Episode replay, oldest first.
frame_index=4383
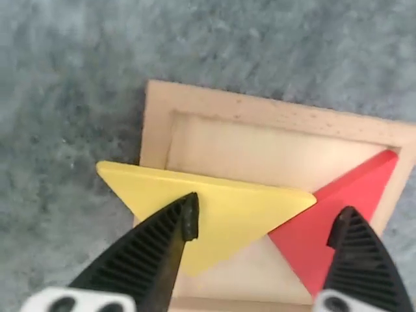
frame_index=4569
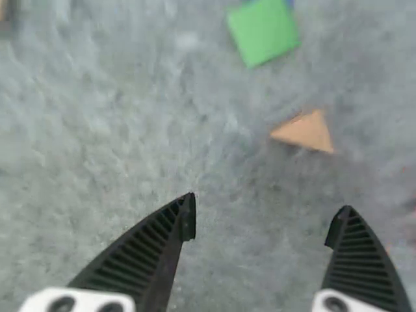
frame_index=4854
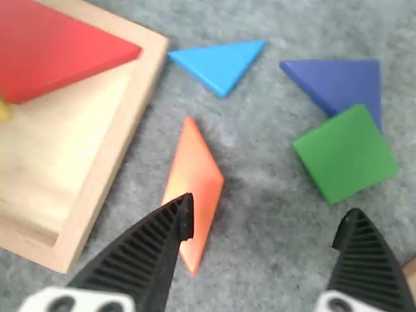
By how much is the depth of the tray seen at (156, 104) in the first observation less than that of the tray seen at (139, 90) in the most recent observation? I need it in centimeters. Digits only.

2.9

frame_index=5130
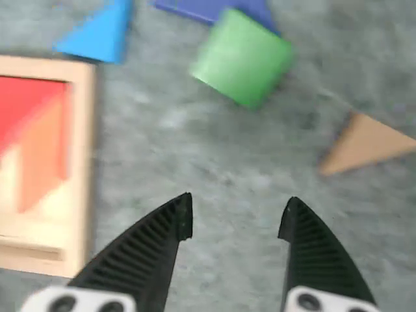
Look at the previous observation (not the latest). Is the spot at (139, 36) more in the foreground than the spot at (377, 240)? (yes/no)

no

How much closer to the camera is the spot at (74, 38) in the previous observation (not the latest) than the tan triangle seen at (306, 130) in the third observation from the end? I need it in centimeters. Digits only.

4.6

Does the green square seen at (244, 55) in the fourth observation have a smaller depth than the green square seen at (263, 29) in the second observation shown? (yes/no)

yes

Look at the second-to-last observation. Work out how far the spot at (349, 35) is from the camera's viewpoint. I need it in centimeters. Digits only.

15.5

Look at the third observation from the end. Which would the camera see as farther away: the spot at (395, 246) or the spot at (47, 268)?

spot at (395, 246)

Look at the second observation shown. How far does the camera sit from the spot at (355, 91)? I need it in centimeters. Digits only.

20.3

